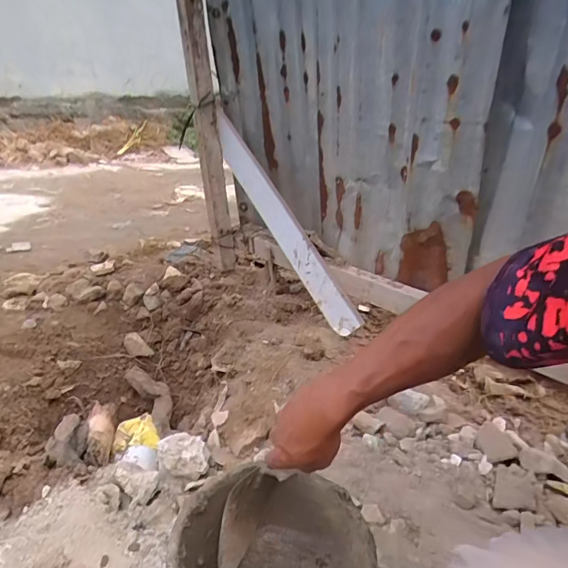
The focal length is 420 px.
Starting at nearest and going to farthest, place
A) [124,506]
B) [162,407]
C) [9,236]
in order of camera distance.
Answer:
[124,506] → [162,407] → [9,236]

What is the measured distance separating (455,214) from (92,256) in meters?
1.732

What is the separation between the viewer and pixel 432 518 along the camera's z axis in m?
0.686

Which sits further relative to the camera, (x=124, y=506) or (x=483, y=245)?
(x=483, y=245)

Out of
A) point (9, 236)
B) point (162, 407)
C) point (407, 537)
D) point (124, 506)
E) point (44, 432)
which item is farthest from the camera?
point (9, 236)

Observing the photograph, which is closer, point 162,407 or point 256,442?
point 256,442

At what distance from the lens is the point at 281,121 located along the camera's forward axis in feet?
4.128

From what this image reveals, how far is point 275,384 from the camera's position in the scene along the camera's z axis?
1.068 m

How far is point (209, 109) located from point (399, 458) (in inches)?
41.56

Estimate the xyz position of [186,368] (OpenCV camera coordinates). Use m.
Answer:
(-0.290, 0.253, 1.253)

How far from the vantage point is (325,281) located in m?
1.150

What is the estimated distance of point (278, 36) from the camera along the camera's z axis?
1141 millimetres

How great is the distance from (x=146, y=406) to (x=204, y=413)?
0.197m

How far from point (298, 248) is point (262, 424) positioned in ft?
1.621

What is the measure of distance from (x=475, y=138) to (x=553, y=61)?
154 millimetres

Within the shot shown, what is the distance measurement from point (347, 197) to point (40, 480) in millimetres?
899

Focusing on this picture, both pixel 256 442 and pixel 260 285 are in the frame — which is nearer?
pixel 256 442

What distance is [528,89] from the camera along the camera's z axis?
26.26 inches

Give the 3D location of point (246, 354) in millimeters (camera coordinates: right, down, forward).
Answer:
(-105, 196, 1172)

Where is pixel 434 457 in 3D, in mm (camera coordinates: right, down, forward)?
(280, 322, 779)

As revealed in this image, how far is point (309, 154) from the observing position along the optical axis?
1234 mm

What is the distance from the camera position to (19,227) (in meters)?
2.511

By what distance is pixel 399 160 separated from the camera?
967 millimetres
